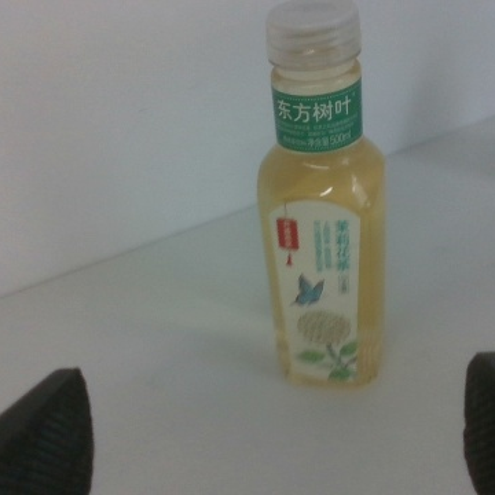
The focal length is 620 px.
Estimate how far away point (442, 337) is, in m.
0.384
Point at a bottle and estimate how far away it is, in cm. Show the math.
Location: (321, 171)
Edges: (257, 193), (382, 193)
Span in pixels = 382 − 257 = 125 px
Real span ≈ 5.9 cm
Distance from the camera = focal length × real span / span in pixels = 620 × 5.9 / 125 = 29.3 cm
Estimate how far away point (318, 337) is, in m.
0.336
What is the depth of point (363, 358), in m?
0.346
